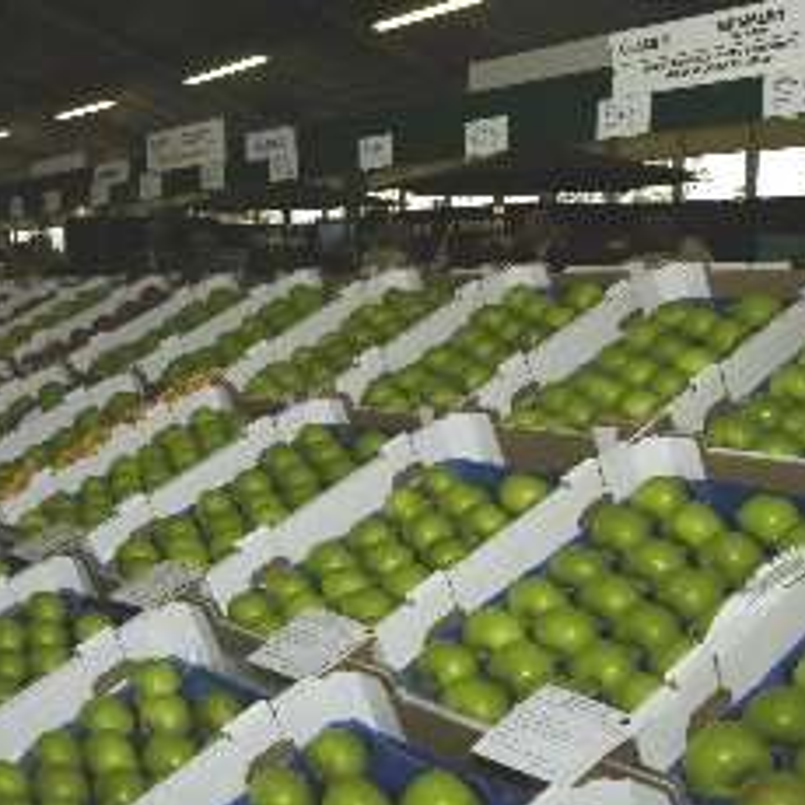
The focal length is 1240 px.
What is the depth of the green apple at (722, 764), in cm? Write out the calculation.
Endpoints: (682, 760), (773, 760)
Real size ~ 12.6 cm
Apparent size = 773 - 682 = 91 px
Distance = focal length * real size / apparent size = 1240 * 12.6 / 91 = 171.7 cm
